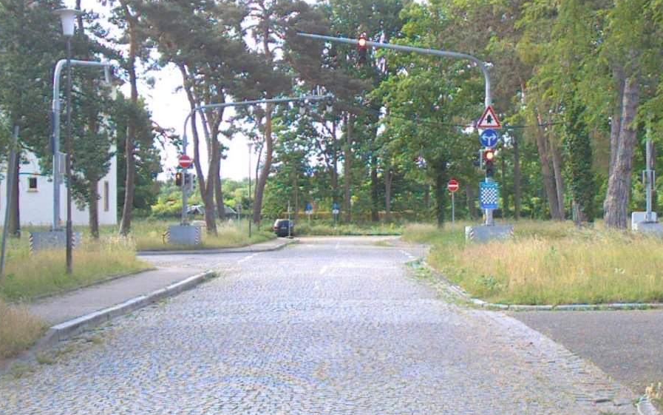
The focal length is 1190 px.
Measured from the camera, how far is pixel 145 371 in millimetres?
11956

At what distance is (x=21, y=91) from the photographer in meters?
53.4

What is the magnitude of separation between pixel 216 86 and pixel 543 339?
45.4 metres

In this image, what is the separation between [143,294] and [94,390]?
40.0ft

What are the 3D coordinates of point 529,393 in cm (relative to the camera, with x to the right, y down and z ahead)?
(173, 155, 1038)

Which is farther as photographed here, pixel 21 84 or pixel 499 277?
pixel 21 84

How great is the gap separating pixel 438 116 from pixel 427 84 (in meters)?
3.30

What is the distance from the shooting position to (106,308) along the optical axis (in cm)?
1929

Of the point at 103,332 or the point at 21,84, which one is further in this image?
the point at 21,84

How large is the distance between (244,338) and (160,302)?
8221 millimetres

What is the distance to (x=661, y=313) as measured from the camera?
1786 centimetres

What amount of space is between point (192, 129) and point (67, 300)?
43435 millimetres

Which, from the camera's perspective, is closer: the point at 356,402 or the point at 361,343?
the point at 356,402

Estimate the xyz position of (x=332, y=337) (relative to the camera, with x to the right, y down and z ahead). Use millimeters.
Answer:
(9, 1532, 14749)

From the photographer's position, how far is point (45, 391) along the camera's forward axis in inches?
432

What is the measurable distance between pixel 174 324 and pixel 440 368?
20.2 feet

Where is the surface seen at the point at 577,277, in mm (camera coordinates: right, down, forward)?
(4316, 1166, 20767)

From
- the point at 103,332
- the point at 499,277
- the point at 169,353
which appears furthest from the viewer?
the point at 499,277

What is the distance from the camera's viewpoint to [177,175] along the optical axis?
187 ft

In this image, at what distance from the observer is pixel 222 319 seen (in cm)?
1759

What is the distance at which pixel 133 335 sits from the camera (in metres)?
15.9

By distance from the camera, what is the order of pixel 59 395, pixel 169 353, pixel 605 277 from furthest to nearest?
pixel 605 277, pixel 169 353, pixel 59 395

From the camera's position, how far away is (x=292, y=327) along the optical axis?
16140mm
